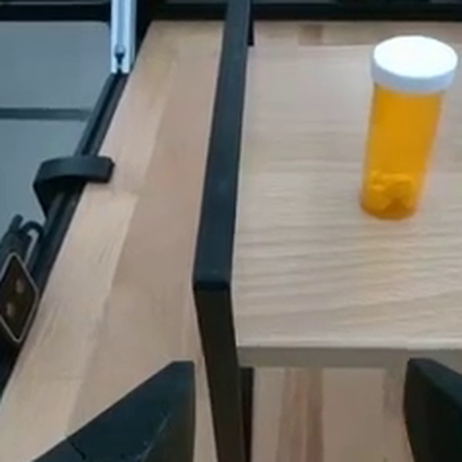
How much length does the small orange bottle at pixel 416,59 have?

6.3 cm.

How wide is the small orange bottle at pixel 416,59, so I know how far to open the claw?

2.2 cm.

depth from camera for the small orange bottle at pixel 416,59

20.0 cm.

